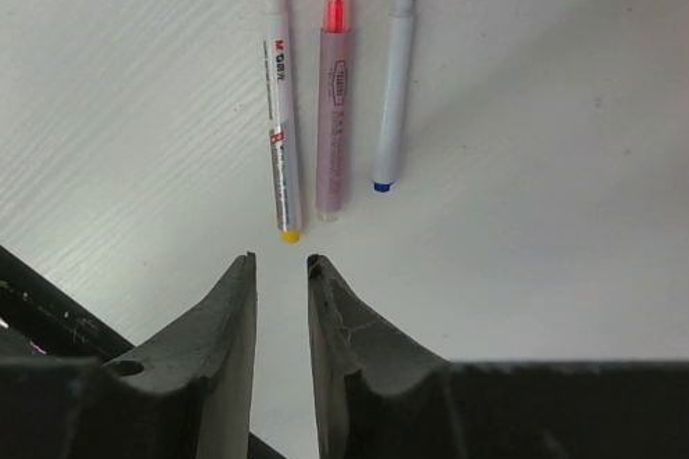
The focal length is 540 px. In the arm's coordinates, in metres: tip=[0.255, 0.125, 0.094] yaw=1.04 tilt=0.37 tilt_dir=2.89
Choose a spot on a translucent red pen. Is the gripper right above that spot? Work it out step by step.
Translucent red pen: pixel (336, 21)
Spot straight below the gripper: (304, 140)
Offset right in the image: about 0.011 m
Offset up in the image: about 0.049 m
Image right, in the arm's axes = (cos(yaw), sin(yaw)) = (cos(1.04), sin(1.04)) = (0.506, 0.862)
Image up, in the arm's axes = (-sin(yaw), cos(yaw)) = (-0.862, 0.506)
Move = offset right * image right + offset up * image up = 0.011 * (0.506, 0.862) + 0.049 * (-0.862, 0.506) = (-0.037, 0.034) m
Goal = tip + move = (0.255, 0.125) + (-0.037, 0.034) = (0.218, 0.159) m
Distance to move = sqrt((-0.037)^2 + 0.034^2) = 0.050 m
Lined up (within 0.02 m)? 0.050 >= 0.02, so no
